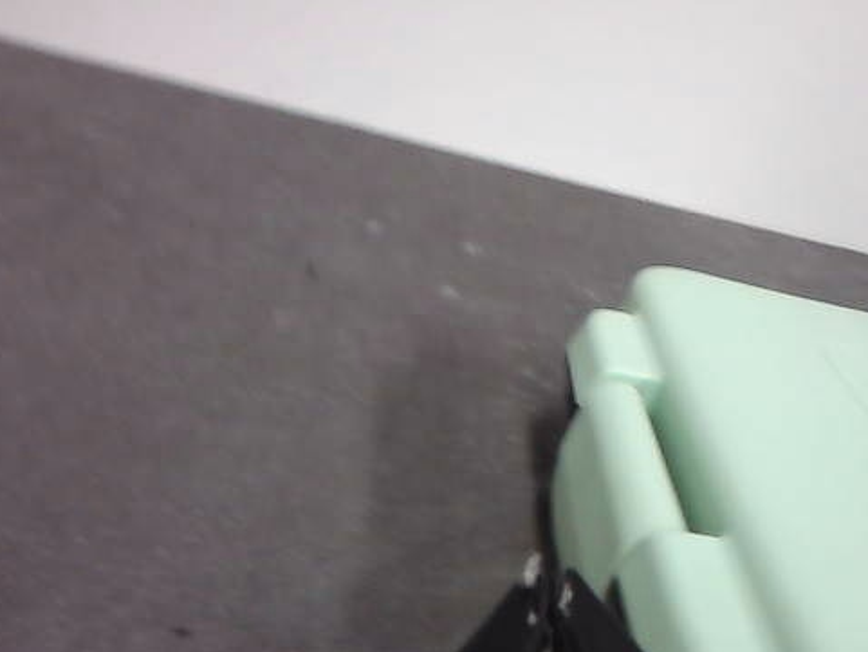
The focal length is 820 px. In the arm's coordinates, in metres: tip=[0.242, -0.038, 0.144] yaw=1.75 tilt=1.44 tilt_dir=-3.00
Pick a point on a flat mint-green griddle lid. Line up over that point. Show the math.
Flat mint-green griddle lid: at (825, 512)
Going straight down, the gripper lands: below the image
Error right in the image ~ 0.087 m
Error up in the image ~ 0.091 m
Image right, in the arm's axes = (cos(yaw), sin(yaw)) = (cos(1.75), sin(1.75)) = (-0.178, 0.984)
Image up, in the arm's axes = (-sin(yaw), cos(yaw)) = (-0.984, -0.178)
Move = error right * image right + error up * image up = 0.087 * (-0.178, 0.984) + 0.091 * (-0.984, -0.178) = (-0.105, 0.069) m
New position = tip + move = (0.242, -0.038) + (-0.105, 0.069) = (0.137, 0.031) m
Distance to move = sqrt((-0.105)**2 + 0.069**2) = 0.126 m
Lined up before the move (within 0.02 m)? 0.126 >= 0.02, so no
